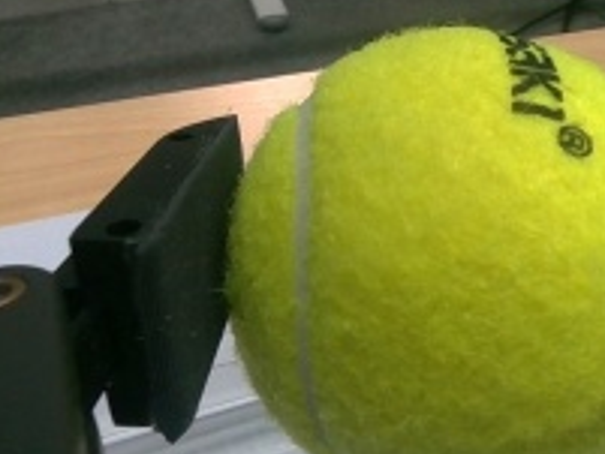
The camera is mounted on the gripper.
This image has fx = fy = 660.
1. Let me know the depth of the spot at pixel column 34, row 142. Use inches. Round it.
16 inches
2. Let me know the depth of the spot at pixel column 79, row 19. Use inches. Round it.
61 inches
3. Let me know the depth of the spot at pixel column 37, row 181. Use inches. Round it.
15 inches
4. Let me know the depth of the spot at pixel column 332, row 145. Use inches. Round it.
3 inches
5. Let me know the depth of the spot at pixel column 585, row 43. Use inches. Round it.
18 inches
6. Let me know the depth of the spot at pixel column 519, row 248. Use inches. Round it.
3 inches
